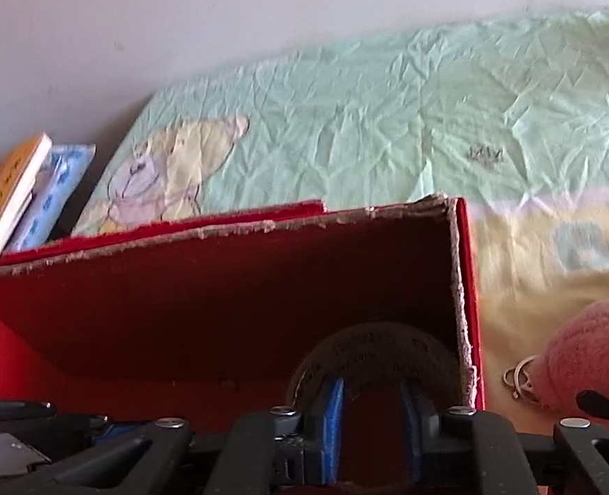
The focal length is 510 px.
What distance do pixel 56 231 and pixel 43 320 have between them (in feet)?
1.144

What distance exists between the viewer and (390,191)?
38.9cm

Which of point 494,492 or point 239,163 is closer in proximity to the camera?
point 494,492

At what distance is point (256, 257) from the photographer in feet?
0.711

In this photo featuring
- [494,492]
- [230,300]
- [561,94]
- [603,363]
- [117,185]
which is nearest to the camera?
[494,492]

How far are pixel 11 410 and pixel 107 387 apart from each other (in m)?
0.179

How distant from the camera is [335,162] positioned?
431 millimetres

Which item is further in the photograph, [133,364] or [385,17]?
[385,17]

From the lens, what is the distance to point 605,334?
199mm

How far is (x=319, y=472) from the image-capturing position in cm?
9.2

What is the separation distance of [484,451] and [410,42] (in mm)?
538

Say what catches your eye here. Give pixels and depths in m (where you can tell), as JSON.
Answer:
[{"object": "box", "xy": [207, 296], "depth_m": 0.244}, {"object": "tape roll", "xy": [374, 348], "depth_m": 0.251}, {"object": "bear-print sheet", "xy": [444, 137], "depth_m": 0.413}, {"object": "keyring", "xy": [520, 376]}]

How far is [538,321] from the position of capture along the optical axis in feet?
0.905

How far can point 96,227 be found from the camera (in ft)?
1.577

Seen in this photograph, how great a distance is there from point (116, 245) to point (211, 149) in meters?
0.294

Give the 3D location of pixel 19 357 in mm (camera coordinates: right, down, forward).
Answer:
(-200, 73, 315)

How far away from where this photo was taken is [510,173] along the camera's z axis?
1.189ft

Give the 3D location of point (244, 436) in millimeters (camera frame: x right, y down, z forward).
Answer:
(-11, 32, 85)
